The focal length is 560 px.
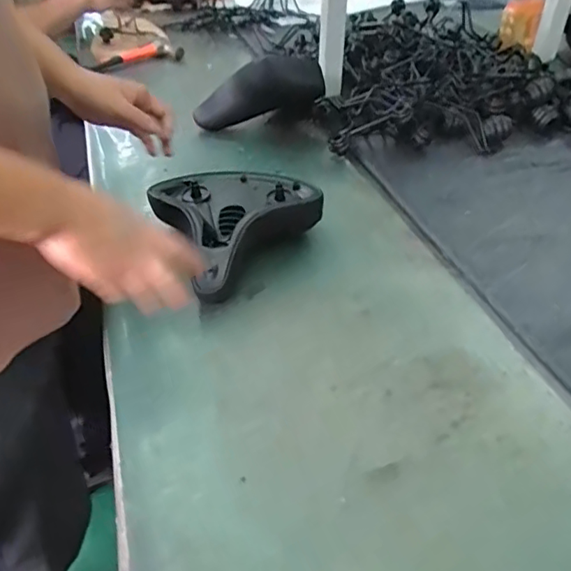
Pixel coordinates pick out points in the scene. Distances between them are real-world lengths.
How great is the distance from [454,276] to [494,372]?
0.545 feet

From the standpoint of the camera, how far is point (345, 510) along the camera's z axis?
0.499 m

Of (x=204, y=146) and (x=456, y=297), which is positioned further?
(x=204, y=146)

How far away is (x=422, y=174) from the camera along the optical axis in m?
0.956

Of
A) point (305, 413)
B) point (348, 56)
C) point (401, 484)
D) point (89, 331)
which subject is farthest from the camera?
point (348, 56)

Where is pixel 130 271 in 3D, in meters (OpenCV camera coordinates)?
(-0.156, -0.014, 0.559)

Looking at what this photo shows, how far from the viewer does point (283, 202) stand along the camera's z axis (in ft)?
2.543

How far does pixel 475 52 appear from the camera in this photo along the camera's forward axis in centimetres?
124.2

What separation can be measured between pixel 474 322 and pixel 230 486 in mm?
362

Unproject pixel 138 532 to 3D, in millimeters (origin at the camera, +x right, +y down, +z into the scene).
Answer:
(-127, 214, 482)

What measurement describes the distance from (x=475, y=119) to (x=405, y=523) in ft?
2.574

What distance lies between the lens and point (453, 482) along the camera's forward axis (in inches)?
20.74

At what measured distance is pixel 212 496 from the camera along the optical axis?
1.658 ft

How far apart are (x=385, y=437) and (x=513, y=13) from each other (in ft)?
3.787

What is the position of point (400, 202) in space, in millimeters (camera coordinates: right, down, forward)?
(182, -132, 880)

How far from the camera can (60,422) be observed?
2.403 feet

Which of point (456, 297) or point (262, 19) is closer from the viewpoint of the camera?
point (456, 297)

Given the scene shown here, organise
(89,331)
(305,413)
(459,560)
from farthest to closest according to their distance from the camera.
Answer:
(89,331) → (305,413) → (459,560)

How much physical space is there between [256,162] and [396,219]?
361mm

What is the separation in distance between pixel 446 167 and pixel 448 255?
257 mm

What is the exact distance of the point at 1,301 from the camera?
0.545 m

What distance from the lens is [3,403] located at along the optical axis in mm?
613

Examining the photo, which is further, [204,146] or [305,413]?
[204,146]
